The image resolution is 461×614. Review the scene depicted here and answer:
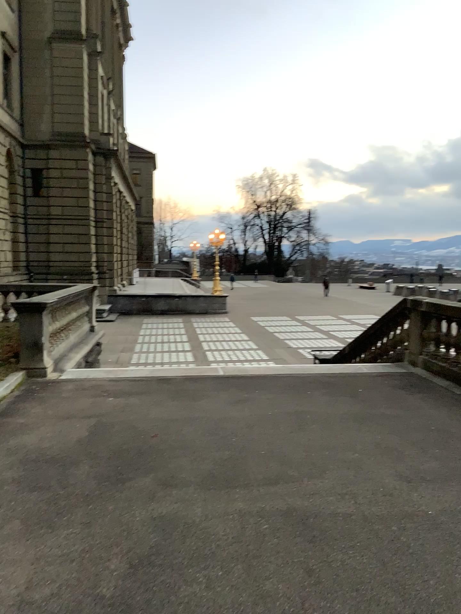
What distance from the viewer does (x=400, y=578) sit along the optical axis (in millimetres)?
2658

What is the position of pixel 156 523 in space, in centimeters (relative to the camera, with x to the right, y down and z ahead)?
(-46, 138, 316)

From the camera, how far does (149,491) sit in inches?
141

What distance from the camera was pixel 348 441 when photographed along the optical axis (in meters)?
4.64

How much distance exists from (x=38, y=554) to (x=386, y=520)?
6.88 feet

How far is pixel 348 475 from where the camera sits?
392 cm

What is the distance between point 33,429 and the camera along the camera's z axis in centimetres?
480

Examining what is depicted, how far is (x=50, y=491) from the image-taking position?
3.56m

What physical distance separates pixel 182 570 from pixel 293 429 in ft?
7.99

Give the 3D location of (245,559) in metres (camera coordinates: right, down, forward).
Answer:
(0.08, 1.42, 2.80)

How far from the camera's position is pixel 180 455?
4258mm

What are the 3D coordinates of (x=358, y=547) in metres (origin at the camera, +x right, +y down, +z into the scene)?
(0.74, 1.42, 2.93)

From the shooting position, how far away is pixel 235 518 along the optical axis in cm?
324

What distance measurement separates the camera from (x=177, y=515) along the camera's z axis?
3260 millimetres
